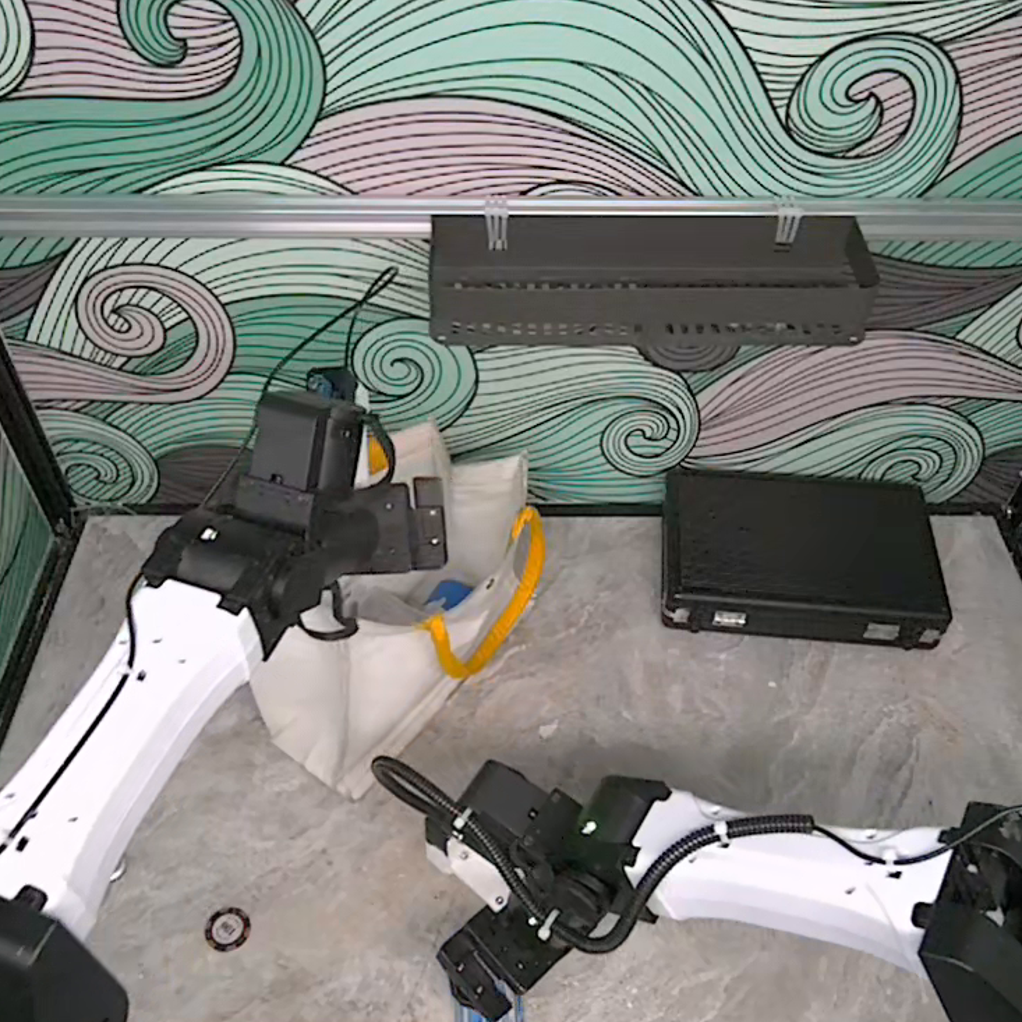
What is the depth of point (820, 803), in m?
0.989
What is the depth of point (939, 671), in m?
1.086
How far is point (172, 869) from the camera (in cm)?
94.2
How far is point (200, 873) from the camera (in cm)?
94.0
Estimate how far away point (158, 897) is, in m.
0.923
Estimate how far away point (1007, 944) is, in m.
0.459
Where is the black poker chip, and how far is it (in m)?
(229, 929), 0.900 m
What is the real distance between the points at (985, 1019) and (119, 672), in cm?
44.3
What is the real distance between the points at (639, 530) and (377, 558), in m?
0.561
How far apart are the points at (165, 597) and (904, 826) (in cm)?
74.2
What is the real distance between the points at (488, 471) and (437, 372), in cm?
21.0
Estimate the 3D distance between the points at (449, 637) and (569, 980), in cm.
31.4
